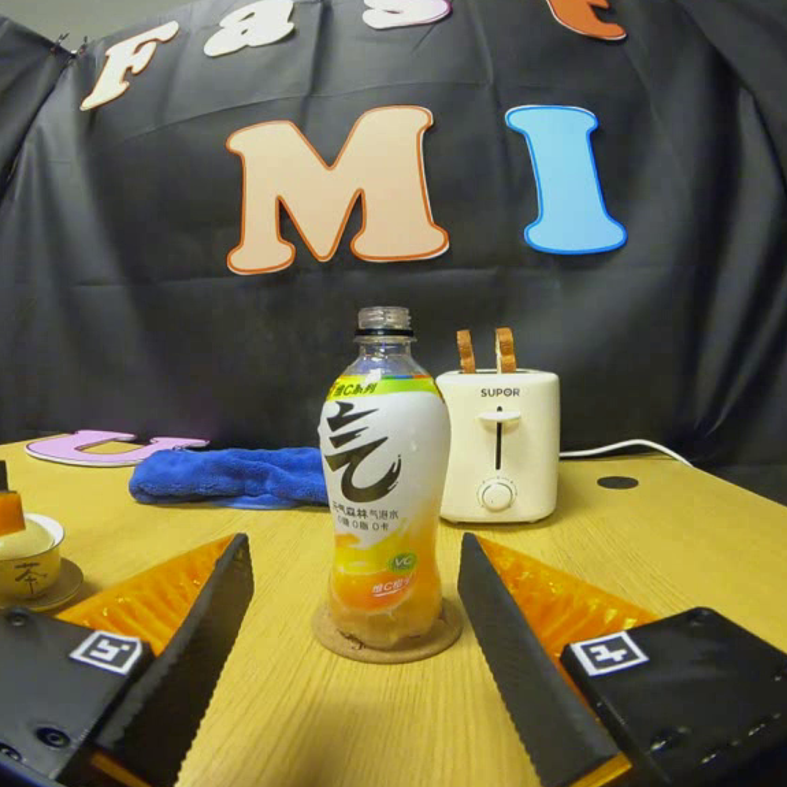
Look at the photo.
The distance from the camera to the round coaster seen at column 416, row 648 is 8 inches.
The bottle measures 2 inches across.
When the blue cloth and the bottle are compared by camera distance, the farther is the blue cloth.
